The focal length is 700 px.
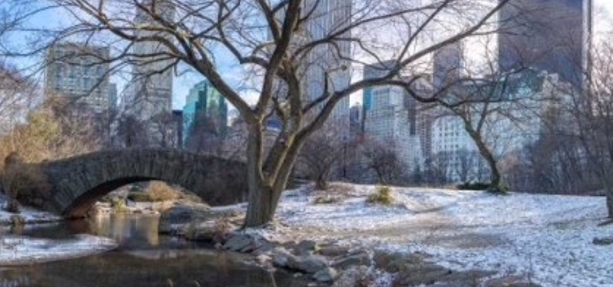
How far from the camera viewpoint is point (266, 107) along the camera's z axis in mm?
18270

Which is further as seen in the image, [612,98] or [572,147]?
[572,147]

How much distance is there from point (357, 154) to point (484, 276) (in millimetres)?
30186

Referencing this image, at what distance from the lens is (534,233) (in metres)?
13.9

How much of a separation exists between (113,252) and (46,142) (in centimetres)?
2771

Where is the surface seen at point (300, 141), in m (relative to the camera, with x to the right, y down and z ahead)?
(-0.17, -0.05, 18.49)

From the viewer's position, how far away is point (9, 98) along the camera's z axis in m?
33.2

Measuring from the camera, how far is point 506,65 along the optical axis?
21.9m

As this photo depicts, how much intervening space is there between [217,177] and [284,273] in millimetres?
14828

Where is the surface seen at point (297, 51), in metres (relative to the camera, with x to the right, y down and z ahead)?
(-0.24, -2.29, 17.63)

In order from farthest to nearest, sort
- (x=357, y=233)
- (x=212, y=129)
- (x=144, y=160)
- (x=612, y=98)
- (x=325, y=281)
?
(x=212, y=129) > (x=144, y=160) > (x=357, y=233) > (x=612, y=98) > (x=325, y=281)

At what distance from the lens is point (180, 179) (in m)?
27.9

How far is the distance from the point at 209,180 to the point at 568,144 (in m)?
17.6

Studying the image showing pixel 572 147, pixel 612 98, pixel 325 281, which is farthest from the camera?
pixel 572 147

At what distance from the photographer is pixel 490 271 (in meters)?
9.48

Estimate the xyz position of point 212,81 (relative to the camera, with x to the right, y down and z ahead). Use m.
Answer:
(-2.33, -1.54, 17.24)

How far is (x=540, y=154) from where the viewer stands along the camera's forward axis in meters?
44.2

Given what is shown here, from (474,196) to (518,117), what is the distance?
889 centimetres

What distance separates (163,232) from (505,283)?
17.7 metres

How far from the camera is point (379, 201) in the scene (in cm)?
2540

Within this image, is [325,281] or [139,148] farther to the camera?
[139,148]

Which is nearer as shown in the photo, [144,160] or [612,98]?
[612,98]

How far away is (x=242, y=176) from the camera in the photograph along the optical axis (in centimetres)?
2783
